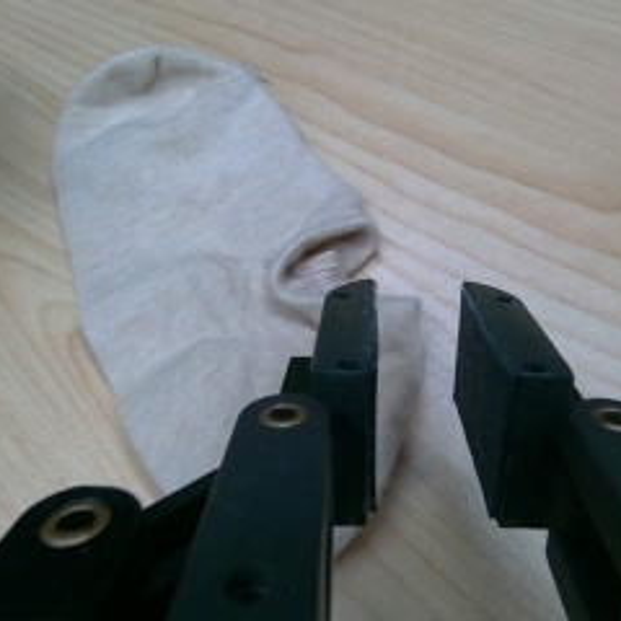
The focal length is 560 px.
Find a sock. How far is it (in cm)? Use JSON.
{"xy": [218, 228], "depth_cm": 16.4}
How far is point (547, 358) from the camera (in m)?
0.075
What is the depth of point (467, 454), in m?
0.126
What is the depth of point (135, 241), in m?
0.165
